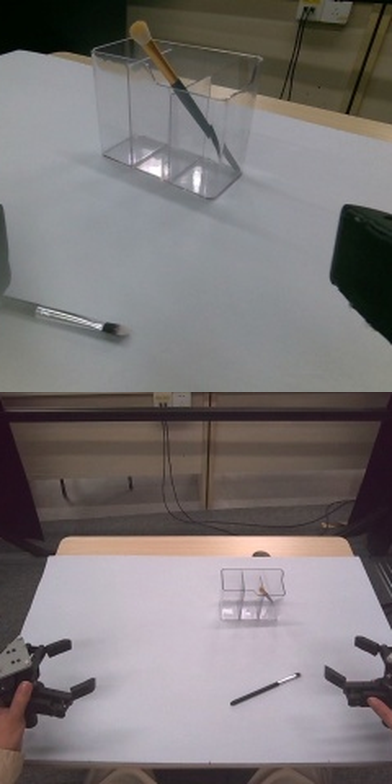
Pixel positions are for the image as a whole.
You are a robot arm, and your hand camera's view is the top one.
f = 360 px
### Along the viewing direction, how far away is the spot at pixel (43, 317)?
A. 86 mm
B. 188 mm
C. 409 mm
B

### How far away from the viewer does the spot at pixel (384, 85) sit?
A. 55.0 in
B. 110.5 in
A

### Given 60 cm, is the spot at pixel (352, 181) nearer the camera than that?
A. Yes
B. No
A

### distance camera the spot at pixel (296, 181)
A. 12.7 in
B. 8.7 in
A

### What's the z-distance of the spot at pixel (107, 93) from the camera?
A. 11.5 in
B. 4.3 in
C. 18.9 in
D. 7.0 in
A

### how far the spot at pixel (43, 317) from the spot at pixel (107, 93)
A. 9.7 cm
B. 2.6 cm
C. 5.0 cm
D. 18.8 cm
D

